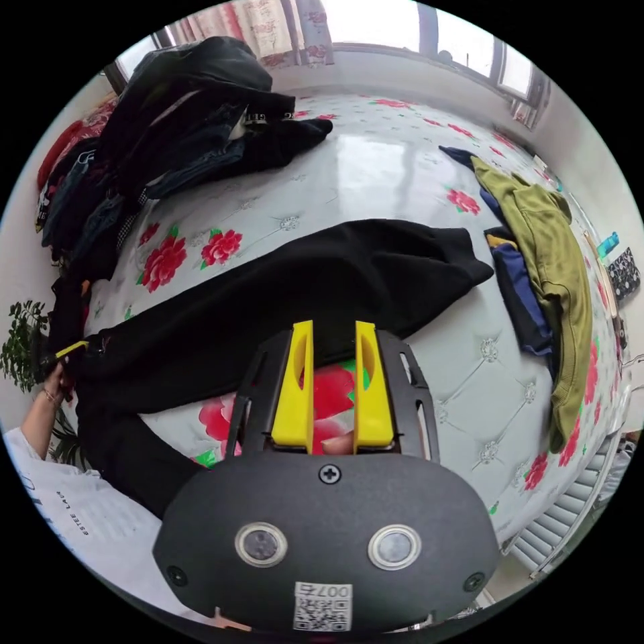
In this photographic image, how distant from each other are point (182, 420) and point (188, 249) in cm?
30.5

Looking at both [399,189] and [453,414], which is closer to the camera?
[453,414]

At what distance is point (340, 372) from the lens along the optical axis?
0.208 meters

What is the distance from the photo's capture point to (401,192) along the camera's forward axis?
27.5cm

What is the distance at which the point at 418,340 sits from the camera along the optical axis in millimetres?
209

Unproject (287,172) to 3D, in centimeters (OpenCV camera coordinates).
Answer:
(-7.6, -33.2, 31.8)

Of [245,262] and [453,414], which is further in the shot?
[245,262]

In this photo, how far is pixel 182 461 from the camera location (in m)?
0.186

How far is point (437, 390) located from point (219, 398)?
10.74 inches

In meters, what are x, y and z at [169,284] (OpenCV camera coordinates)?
(-0.287, -0.081, 0.276)

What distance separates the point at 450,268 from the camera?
201mm

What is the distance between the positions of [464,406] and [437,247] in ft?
0.690

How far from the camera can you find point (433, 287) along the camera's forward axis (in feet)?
0.670

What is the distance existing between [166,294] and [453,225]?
52.5 cm

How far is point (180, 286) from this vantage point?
0.887 feet

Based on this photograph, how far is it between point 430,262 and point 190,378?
356mm

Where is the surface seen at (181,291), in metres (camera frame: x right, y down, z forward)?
(-0.245, -0.062, 0.267)

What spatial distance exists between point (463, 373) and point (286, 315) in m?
0.235

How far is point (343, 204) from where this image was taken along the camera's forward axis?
275mm

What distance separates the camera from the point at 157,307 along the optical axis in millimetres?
260
